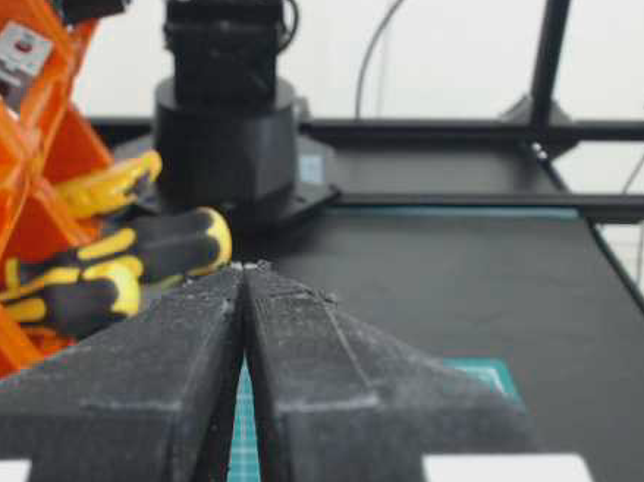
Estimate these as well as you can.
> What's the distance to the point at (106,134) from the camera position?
919 millimetres
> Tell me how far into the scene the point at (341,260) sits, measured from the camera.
750 millimetres
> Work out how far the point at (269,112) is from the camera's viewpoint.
771 millimetres
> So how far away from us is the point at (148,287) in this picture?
408 millimetres
